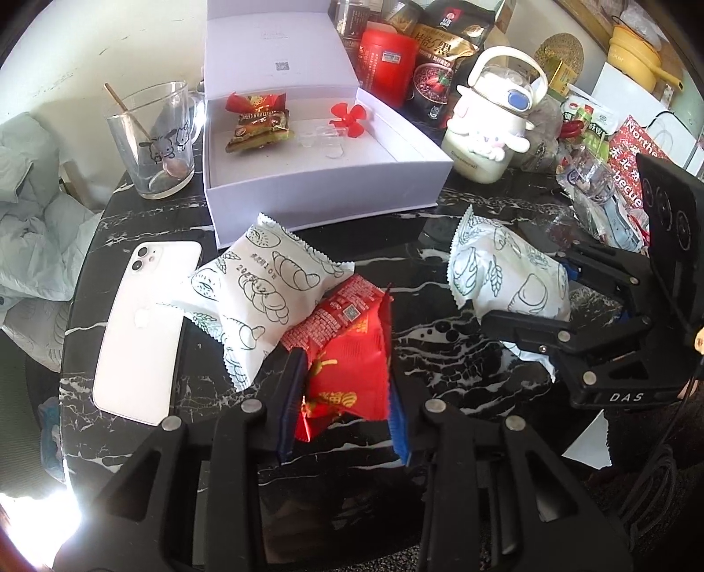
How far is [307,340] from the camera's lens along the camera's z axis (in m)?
0.17

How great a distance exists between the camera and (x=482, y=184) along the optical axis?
329 mm

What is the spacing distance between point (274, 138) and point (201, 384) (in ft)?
0.83

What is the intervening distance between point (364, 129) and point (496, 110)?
0.19m

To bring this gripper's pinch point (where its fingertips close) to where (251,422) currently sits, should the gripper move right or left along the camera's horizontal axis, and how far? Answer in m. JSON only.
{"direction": "left", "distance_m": 0.027}

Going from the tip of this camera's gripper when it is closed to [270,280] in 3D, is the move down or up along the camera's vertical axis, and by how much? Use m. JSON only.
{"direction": "up", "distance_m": 0.035}

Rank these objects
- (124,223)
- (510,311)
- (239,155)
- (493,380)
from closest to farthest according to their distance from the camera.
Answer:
(510,311)
(493,380)
(124,223)
(239,155)

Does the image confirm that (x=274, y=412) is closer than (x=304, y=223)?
Yes

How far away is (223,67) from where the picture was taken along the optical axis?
0.26m

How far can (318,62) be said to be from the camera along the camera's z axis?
1.008 ft

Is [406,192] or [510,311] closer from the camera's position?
[510,311]

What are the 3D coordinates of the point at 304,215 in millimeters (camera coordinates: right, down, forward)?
(-32, -55, 217)

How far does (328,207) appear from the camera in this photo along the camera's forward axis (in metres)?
0.22

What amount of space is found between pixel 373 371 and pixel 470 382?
0.12 metres

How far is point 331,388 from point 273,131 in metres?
0.27

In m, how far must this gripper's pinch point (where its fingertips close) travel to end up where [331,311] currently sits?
0.05

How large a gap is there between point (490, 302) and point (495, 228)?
0.164ft

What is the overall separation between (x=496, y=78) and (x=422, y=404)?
0.34 metres

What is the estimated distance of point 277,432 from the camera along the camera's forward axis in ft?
0.23

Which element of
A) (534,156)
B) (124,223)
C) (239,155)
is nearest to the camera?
(124,223)

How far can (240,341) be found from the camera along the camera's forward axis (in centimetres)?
13.6

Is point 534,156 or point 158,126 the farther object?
point 534,156

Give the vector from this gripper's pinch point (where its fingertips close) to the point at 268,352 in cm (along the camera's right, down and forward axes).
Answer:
(-4.3, 0.5, 1.5)

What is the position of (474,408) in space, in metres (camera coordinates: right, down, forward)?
(0.094, 0.091, 0.163)

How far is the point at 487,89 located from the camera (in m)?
0.22

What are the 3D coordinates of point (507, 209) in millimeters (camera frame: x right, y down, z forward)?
(220, -98, 307)

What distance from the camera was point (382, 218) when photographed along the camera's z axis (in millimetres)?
252
